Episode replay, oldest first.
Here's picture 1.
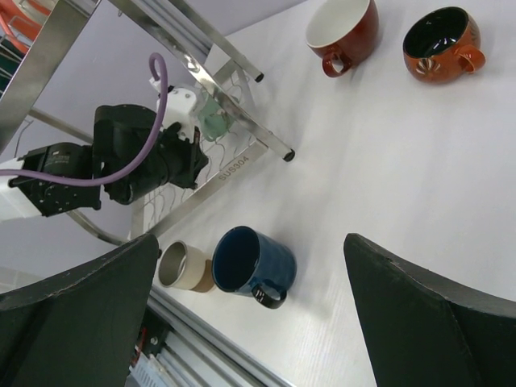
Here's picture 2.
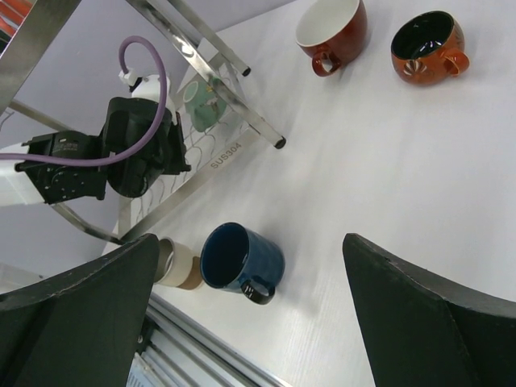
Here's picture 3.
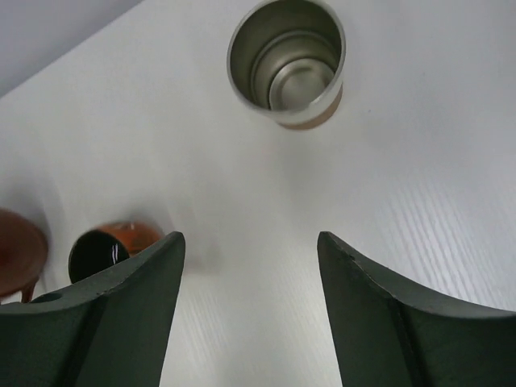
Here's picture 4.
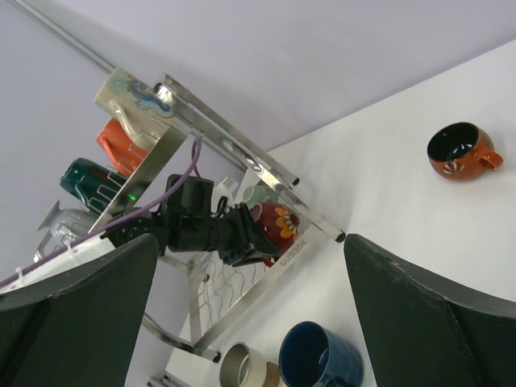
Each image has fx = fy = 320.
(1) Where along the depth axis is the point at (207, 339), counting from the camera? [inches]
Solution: 25.4
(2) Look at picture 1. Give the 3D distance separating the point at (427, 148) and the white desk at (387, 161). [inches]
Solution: 1.9
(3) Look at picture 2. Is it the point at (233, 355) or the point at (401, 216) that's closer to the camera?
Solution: point at (401, 216)
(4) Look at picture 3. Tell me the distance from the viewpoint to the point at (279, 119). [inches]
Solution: 8.8
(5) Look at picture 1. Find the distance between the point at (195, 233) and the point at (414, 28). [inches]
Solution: 19.9
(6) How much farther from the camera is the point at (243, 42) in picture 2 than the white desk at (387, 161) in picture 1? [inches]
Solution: 14.9
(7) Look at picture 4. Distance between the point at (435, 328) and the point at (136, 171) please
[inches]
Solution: 17.7
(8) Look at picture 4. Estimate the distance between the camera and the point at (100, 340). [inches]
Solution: 3.7
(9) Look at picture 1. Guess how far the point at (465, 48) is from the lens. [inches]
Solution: 13.6
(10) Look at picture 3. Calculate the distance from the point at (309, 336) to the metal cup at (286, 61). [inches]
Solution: 9.4
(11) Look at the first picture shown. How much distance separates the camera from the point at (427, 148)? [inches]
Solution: 15.2
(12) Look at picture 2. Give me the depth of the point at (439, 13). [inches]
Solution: 15.0
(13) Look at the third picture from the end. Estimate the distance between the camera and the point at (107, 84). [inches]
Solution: 33.3
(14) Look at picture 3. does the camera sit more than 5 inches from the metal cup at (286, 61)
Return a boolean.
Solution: true
